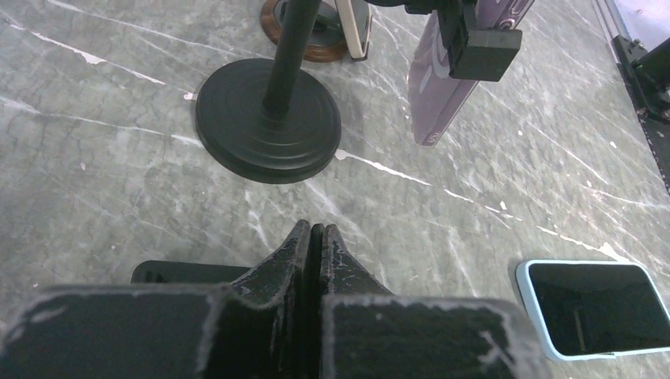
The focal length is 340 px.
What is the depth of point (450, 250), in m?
0.271
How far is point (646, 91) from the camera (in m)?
0.516
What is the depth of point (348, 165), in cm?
27.8
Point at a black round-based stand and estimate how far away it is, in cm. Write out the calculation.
Pixel: (269, 118)
Opposite edges: (195, 107), (324, 86)
Apparent size = sqrt((324 - 195)^2 + (107 - 86)^2) = 131 px
True size ≈ 10.5 cm
Distance from the camera = focal length * true size / apparent size = 340 * 10.5 / 131 = 27.3 cm
